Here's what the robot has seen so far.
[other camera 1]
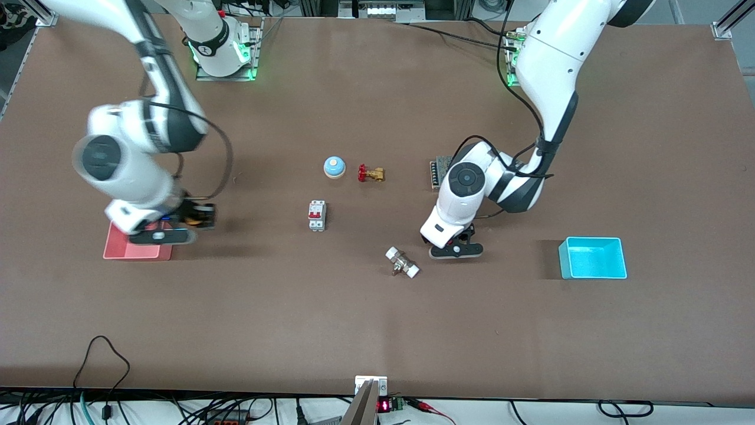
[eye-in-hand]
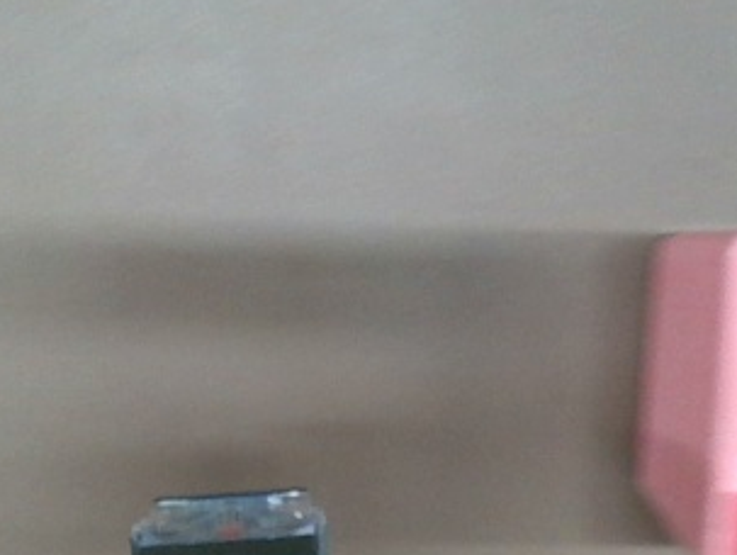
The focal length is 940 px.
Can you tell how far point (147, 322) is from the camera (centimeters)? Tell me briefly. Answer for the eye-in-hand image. 31.0 centimeters, roughly.
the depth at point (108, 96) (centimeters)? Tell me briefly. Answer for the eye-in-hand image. Around 29.9 centimeters.
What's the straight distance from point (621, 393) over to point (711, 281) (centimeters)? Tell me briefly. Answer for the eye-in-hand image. About 6.0 centimeters.
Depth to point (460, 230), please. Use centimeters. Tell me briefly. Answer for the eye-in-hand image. Roughly 31.9 centimeters.
